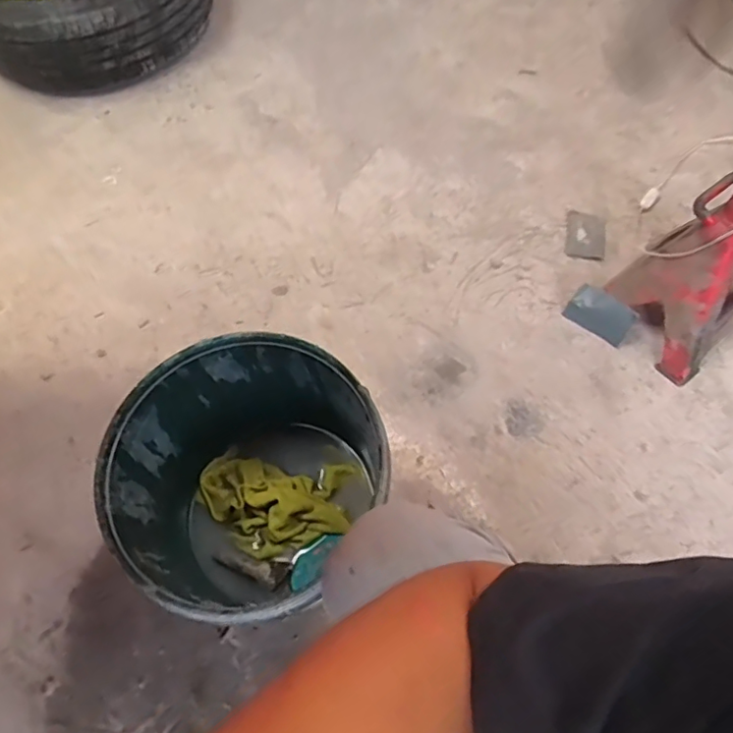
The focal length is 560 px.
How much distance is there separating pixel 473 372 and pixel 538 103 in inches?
28.03

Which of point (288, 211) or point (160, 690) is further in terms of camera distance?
point (288, 211)

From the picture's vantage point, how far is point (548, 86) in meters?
1.315

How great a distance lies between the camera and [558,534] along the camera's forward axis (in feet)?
2.761

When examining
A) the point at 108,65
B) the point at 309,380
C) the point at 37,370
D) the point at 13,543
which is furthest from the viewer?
the point at 108,65

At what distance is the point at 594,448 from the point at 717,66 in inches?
32.86

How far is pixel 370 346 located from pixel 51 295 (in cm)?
63.5

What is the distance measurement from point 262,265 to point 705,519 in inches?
34.72

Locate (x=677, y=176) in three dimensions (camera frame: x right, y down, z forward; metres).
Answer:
(0.643, -0.392, 1.143)

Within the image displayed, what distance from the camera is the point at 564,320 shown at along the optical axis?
1003 mm

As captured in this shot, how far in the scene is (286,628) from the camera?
795 millimetres

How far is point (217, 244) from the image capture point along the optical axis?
3.716 feet

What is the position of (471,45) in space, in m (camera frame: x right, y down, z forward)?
(0.251, -0.766, 1.340)

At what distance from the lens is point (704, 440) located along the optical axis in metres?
0.892

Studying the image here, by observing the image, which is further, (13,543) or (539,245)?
(539,245)

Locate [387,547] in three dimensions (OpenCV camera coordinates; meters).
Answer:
(0.017, 0.145, 0.443)

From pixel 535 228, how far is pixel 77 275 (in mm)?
919

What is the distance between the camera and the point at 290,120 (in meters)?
1.271

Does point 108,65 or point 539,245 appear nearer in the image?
point 539,245

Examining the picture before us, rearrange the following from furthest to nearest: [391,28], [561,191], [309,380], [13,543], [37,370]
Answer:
[391,28] → [561,191] → [37,370] → [13,543] → [309,380]

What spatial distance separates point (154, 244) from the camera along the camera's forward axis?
3.756 ft

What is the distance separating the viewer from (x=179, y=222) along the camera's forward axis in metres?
1.163

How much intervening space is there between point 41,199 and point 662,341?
4.154 ft
